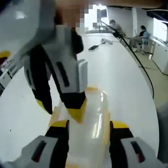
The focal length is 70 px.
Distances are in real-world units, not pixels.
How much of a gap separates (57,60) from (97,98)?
0.645ft

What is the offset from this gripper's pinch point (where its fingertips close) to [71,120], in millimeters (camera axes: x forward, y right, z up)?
(74, -46, -51)

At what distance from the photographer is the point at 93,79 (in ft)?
0.98

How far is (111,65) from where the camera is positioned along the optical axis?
13.89 inches

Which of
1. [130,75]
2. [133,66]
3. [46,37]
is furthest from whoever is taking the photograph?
[133,66]

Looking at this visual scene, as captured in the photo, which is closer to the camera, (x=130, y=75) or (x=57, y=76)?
(x=57, y=76)

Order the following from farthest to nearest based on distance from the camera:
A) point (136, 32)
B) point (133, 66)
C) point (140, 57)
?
point (136, 32)
point (140, 57)
point (133, 66)

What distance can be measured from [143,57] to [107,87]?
3.06m

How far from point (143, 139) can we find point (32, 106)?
16.43 inches

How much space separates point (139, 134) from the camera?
0.400 feet

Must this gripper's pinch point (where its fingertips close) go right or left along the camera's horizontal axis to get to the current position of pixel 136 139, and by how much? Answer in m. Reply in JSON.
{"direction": "right", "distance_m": 0.043}

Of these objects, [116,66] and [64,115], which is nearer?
[64,115]

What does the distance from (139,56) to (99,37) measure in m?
2.41

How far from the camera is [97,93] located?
250 millimetres

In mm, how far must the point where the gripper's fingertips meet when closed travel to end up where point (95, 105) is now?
102

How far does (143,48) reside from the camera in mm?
2352

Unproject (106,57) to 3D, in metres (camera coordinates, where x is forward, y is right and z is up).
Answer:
(0.417, 0.137, 0.161)

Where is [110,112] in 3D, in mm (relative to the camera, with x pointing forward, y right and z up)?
(193, 77, -83)

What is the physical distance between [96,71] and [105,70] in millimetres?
42

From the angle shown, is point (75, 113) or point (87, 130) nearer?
point (75, 113)

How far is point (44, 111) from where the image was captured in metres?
0.23

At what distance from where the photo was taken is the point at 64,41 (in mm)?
52

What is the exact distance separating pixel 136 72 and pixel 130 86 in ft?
0.39

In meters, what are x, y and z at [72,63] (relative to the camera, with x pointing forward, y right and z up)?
(0.063, -0.010, 0.018)

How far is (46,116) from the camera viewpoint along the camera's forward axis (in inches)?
8.44

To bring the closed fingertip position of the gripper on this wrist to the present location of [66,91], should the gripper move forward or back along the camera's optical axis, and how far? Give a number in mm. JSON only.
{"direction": "back", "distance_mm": 42}

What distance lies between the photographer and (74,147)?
5.46 inches
